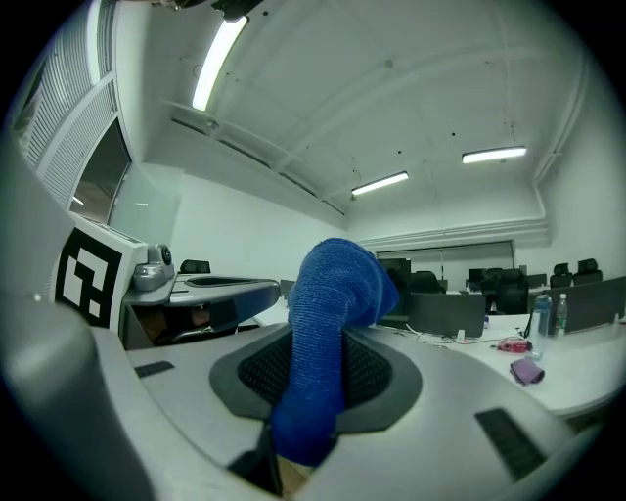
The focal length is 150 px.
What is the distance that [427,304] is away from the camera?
0.72 m

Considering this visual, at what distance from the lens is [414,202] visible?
3.19 metres

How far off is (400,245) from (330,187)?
2.47m

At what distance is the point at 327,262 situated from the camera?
0.11 meters

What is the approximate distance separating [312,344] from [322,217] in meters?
4.24

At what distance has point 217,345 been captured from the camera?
0.06 m

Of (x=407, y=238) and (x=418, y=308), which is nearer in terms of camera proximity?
(x=418, y=308)

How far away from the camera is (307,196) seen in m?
3.87

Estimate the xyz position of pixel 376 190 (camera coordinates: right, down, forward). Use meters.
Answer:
(1.634, -1.612, 3.672)

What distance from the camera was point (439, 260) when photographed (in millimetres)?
2949

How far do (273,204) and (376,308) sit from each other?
129.51 inches

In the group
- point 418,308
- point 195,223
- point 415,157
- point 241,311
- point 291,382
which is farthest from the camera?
point 415,157

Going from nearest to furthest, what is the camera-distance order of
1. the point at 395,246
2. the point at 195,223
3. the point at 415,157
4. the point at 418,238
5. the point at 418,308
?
the point at 418,308 → the point at 195,223 → the point at 415,157 → the point at 418,238 → the point at 395,246

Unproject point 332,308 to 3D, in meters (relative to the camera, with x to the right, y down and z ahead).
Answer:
(0.011, 0.039, 0.093)

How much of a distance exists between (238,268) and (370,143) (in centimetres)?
334.0

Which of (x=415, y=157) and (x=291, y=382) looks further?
(x=415, y=157)

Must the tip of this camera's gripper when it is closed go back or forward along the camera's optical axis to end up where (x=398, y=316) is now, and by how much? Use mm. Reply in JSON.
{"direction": "forward", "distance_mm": 621}

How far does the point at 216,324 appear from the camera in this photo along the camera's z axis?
93mm

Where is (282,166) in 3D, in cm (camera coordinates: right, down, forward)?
(-75.2, -187.2, 302.7)

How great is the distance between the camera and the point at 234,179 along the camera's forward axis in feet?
8.13

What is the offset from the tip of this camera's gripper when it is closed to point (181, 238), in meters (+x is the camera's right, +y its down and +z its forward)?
(-2.026, -0.230, 1.675)

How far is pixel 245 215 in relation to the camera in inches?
101.96

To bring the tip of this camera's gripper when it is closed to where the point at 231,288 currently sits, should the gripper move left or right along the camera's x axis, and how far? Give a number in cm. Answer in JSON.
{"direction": "left", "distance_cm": 6.5}

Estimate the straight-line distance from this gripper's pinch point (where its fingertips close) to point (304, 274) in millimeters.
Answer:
35

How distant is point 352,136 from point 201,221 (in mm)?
3011

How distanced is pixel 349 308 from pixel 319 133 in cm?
289.0

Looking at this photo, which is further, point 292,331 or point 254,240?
point 254,240
